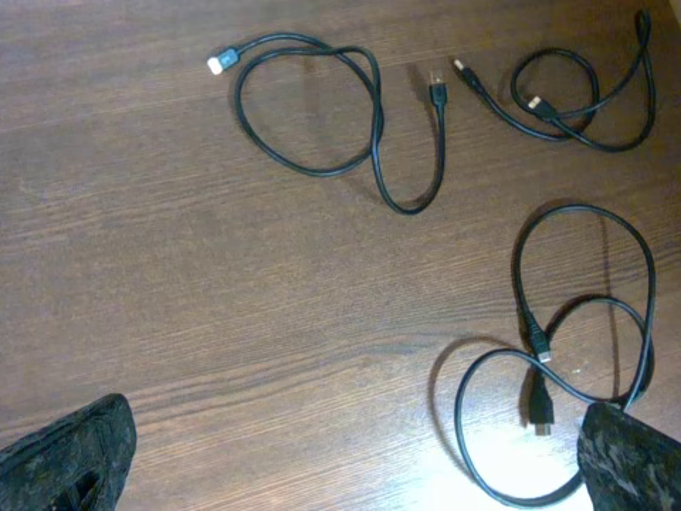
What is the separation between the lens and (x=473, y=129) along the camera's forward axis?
462mm

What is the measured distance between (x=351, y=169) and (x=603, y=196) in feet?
0.88

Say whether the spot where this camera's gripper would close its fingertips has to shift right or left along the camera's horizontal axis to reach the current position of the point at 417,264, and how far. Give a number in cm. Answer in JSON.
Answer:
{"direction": "right", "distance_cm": 6.8}

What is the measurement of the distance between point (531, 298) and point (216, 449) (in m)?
0.31

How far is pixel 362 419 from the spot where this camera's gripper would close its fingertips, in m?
0.32

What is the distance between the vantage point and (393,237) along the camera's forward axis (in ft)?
1.40

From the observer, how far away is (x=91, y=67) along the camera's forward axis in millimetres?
426

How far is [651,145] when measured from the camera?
48.8 centimetres

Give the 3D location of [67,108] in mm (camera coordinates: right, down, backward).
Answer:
(-241, -130, -416)

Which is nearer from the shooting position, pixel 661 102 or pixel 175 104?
pixel 175 104

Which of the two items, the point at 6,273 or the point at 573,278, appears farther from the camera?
the point at 573,278

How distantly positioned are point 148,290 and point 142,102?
0.17m

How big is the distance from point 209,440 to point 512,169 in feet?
1.23

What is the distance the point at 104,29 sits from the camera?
435 mm

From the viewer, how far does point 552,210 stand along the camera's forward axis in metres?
0.45

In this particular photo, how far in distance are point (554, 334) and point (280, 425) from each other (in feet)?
0.87

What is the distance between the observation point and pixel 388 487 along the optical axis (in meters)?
0.38

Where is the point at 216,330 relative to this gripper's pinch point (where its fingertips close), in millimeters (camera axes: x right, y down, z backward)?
(-108, 28, -298)

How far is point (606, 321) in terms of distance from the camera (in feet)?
1.44

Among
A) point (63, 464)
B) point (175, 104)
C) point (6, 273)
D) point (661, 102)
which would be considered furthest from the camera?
point (661, 102)

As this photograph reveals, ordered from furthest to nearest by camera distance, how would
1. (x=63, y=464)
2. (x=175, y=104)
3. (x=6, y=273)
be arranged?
(x=175, y=104) → (x=6, y=273) → (x=63, y=464)

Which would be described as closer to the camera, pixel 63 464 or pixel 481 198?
pixel 63 464

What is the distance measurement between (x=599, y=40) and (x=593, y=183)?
17.7 cm

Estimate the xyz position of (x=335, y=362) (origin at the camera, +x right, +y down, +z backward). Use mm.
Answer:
(-4, 92, -398)

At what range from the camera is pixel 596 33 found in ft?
1.67

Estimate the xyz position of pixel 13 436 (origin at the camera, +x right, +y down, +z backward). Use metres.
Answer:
(-0.249, 0.138, -0.359)

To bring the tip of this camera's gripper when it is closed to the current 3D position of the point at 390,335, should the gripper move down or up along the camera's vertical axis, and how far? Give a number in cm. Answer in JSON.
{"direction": "down", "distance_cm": 3.7}
